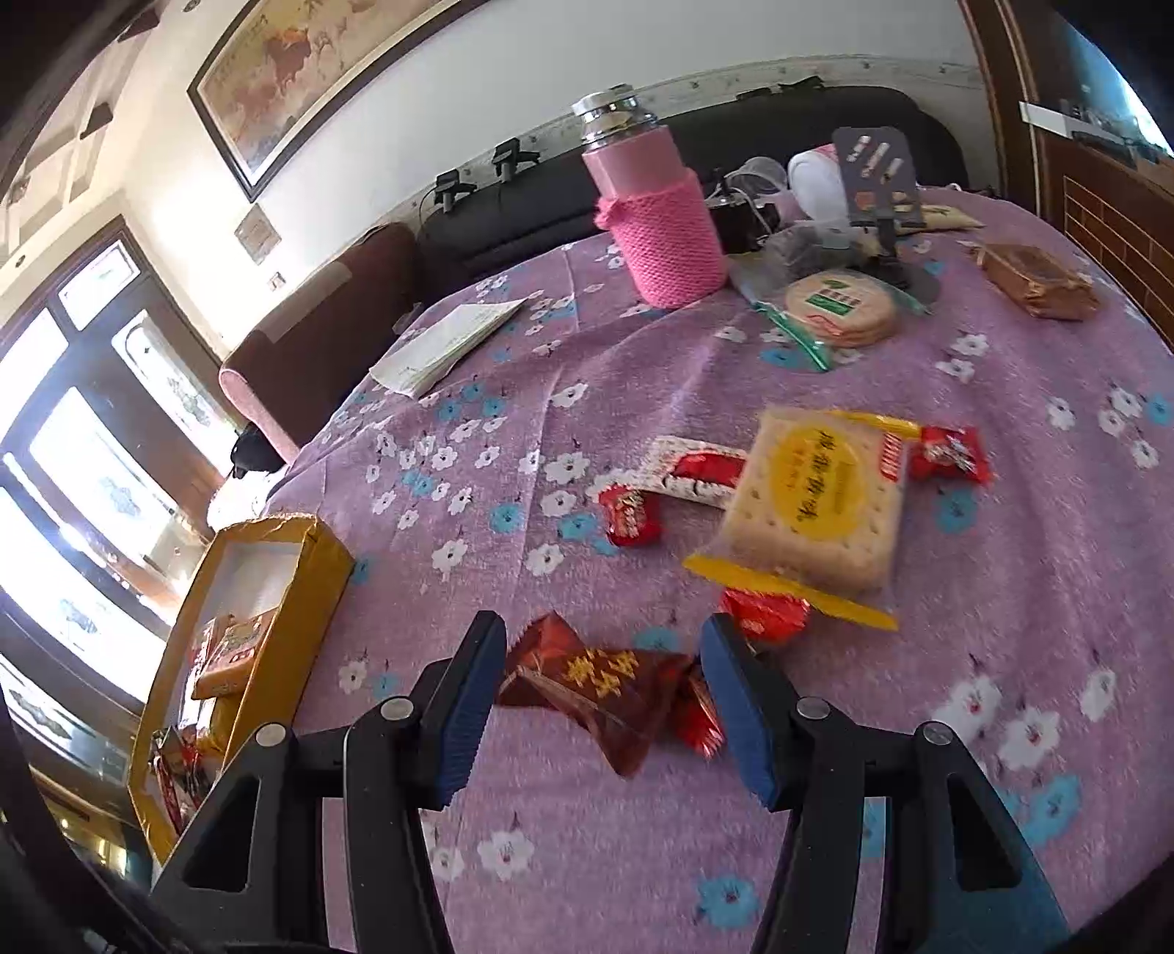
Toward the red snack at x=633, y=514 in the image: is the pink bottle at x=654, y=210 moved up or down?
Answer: Down
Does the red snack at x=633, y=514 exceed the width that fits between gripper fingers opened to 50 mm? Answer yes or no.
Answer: No
